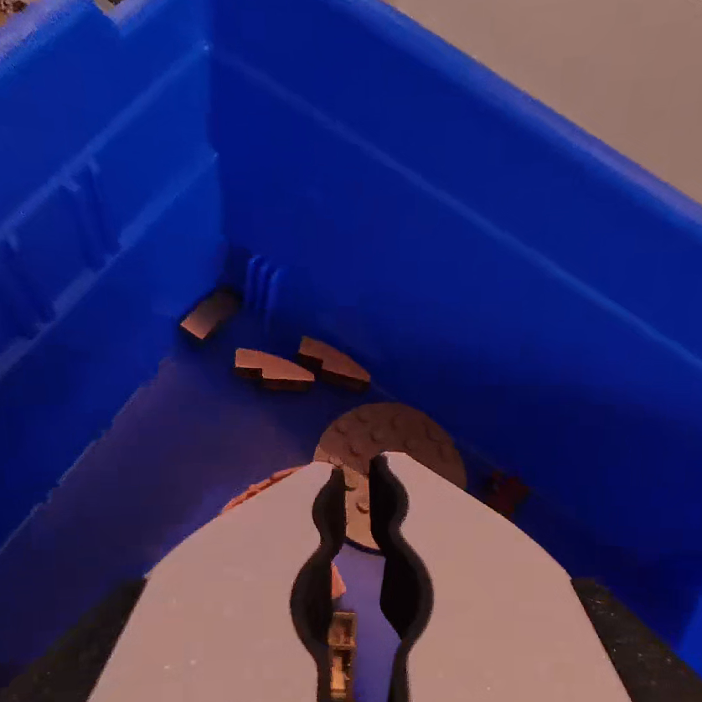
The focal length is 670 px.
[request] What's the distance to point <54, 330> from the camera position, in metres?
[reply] 0.163 m
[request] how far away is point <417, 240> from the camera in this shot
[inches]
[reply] 6.8 in
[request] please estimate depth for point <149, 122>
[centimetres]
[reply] 16.4 cm
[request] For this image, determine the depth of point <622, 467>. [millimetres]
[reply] 181 mm
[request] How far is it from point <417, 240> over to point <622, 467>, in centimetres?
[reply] 8.2 cm
